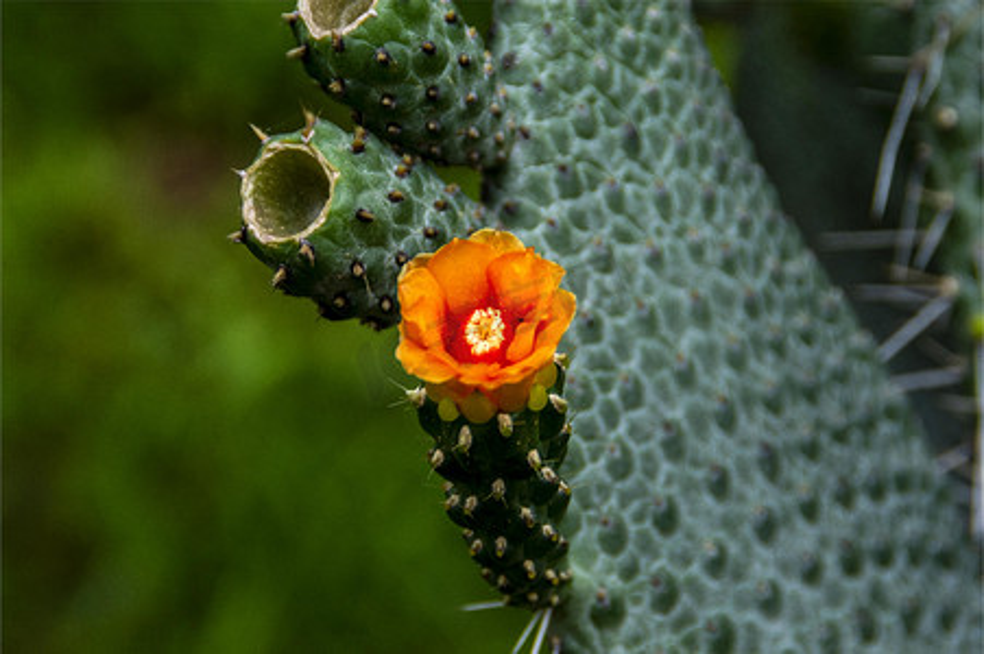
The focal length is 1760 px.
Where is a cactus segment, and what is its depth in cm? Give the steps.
Pixel: (507, 491)
Endpoints: (487, 421), (540, 607)
Apparent size = √((540 − 487)² + (607 − 421)²) = 193 px
Actual size ≈ 4.2 cm
Distance from the camera = focal length × actual size ÷ apparent size = 1760 × 4.2 ÷ 193 = 38.3 cm
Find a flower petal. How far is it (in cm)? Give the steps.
Pixel: (422, 308)
Endpoints: (415, 269), (428, 347)
Apparent size = √((428 − 415)² + (347 − 269)²) = 79 px
Actual size ≈ 1.6 cm
Distance from the camera = focal length × actual size ÷ apparent size = 1760 × 1.6 ÷ 79 = 35.6 cm
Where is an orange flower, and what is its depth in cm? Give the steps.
Pixel: (483, 321)
Endpoints: (465, 415), (500, 232)
Apparent size = √((500 − 465)² + (415 − 232)²) = 186 px
Actual size ≈ 3.7 cm
Distance from the camera = focal length × actual size ÷ apparent size = 1760 × 3.7 ÷ 186 = 35.0 cm
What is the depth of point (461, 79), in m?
0.430
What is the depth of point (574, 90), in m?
0.480
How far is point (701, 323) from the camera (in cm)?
50.1
